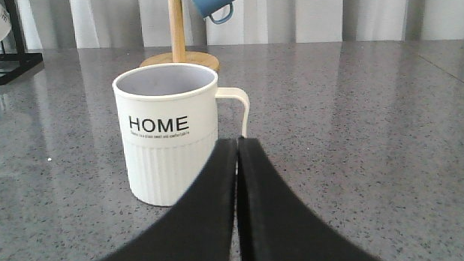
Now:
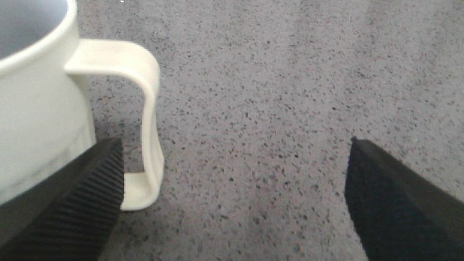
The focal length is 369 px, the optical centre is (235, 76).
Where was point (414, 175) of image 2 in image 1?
on the gripper
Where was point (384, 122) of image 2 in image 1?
[380, 146]
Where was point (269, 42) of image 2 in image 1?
[306, 107]
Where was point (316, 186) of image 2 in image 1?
[334, 173]
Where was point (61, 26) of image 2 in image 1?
[214, 81]
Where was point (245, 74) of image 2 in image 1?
[291, 124]
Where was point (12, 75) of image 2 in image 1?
[203, 93]
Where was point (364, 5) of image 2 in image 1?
[374, 84]
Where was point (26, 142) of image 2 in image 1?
[202, 122]
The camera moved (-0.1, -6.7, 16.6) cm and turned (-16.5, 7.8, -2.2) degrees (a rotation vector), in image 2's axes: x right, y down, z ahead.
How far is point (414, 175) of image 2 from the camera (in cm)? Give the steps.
Same point in image 1: it moves with the camera, so can't triangulate
Depth ≈ 8.4 cm
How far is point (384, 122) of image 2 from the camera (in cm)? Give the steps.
Same point in image 1: (380, 146)
Lens distortion: small
With the camera's turn undone = (380, 146) rotated by (16.5, -7.8, 2.2) degrees = (322, 42)
Disparity in y = 42 - 122 = -80 px
Pixels from centre = 42 - 76 = -34 px
Depth = (focal length * move down - pixels from centre * move ahead) / disparity = (369 * (-6.7) - (-34) * 16.6) / (-80) = (-2472.3 - (-564.4)) / (-80) = -1907.9 / (-80) = 23.8 cm
